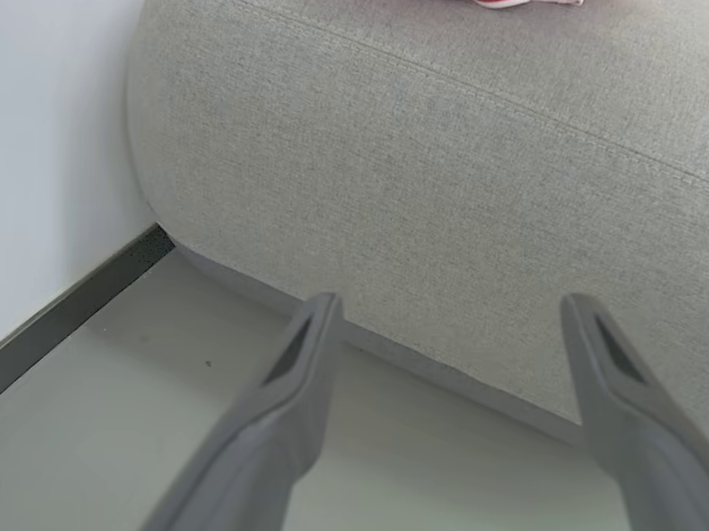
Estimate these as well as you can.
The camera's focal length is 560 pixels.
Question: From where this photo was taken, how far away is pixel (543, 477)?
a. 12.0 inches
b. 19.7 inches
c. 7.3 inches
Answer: b.

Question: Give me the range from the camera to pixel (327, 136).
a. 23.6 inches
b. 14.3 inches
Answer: b.

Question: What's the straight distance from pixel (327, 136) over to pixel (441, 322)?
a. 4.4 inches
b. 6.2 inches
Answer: b.

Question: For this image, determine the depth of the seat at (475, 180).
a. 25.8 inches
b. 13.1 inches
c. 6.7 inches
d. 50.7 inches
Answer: b.

